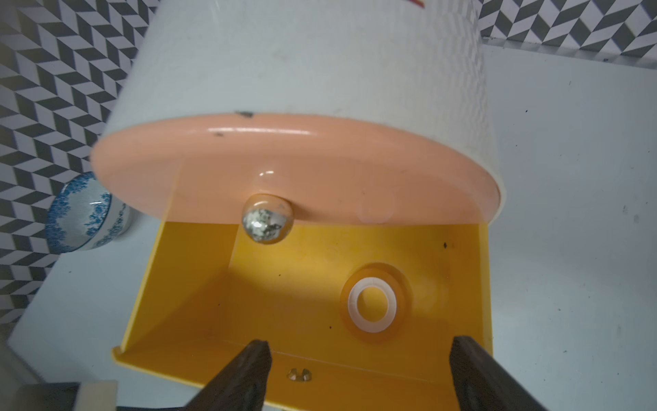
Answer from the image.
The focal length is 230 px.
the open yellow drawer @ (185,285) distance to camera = 19 centimeters.
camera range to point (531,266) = 27 centimeters.
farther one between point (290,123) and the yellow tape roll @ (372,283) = The yellow tape roll @ (372,283).
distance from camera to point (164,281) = 17 centimeters.
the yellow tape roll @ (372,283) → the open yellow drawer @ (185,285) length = 15 centimeters.
